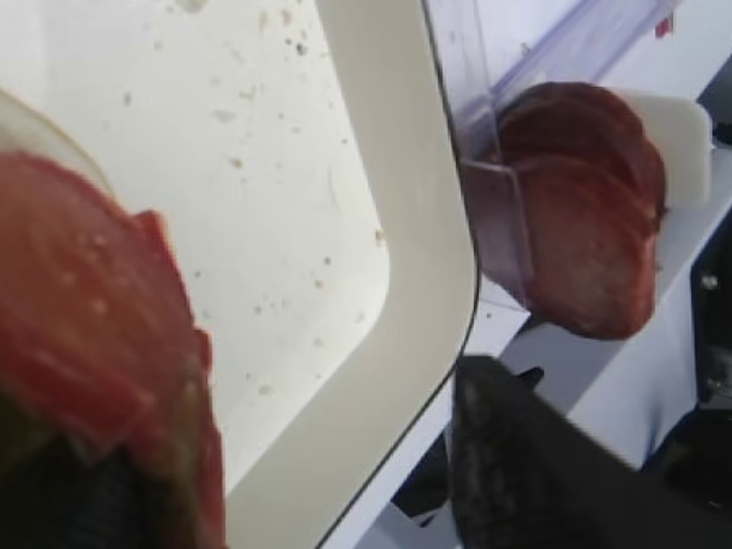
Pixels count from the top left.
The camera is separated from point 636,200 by 8 in.
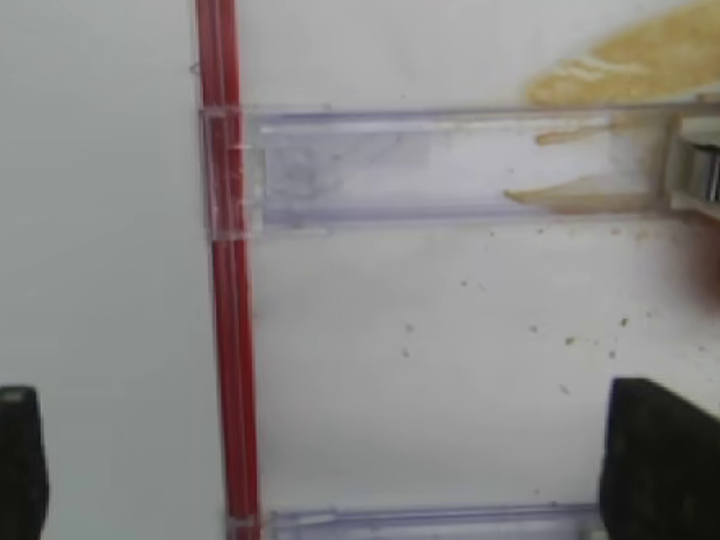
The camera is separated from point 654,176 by 9 in.
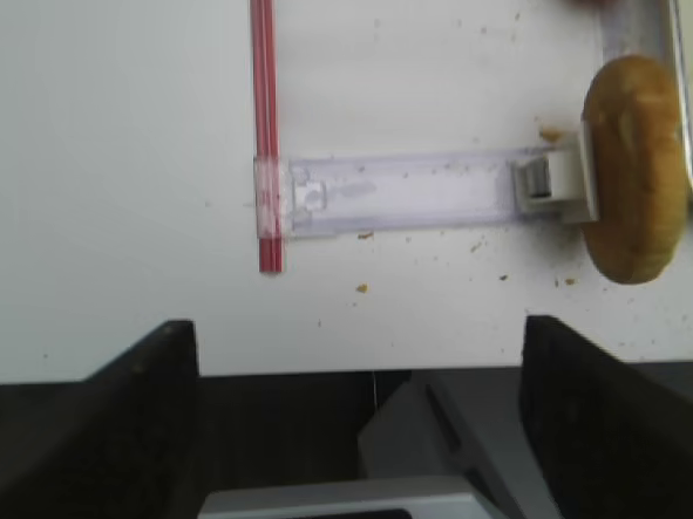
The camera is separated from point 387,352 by 11 in.
